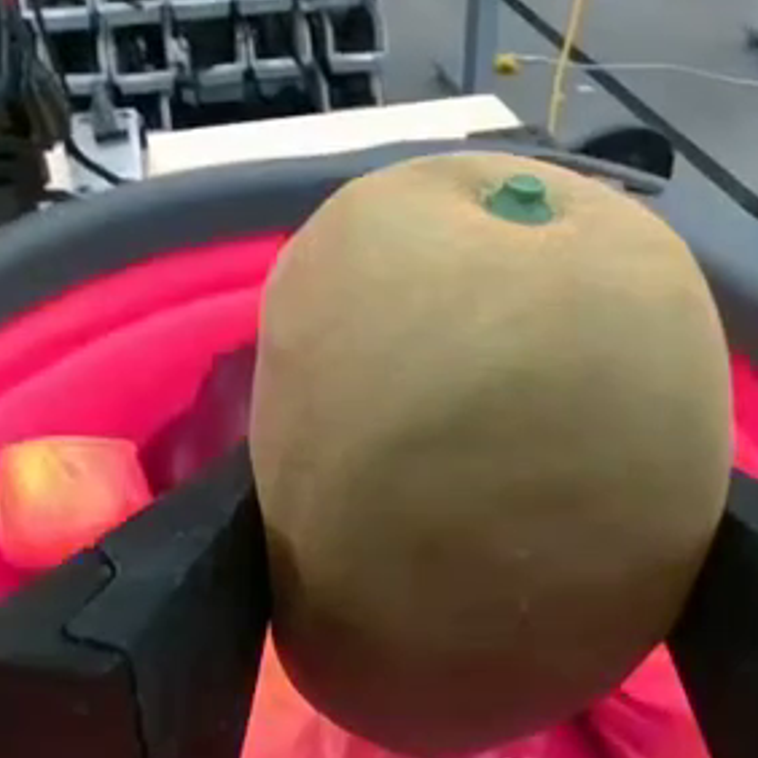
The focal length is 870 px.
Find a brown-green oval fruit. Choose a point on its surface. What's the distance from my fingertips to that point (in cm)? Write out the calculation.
Where the fingertips would meet: at (451, 473), depth ~ 10.9 cm
Brown-green oval fruit: at (490, 420), depth ~ 7.4 cm
Forward = object depth - fingertip depth = 7.4 - 10.9 = -3.5 cm
Right of the fingertips ~ 0.0 cm
Down from the fingertips ~ -1.0 cm
Total distance = sqrt(forward**2 + right**2 + down**2) = sqrt((-3.5)**2 + 0.0**2 + (-1.0)**2) = 3.6 cm
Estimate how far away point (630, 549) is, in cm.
7.9
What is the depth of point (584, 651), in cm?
8.3
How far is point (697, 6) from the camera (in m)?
3.520
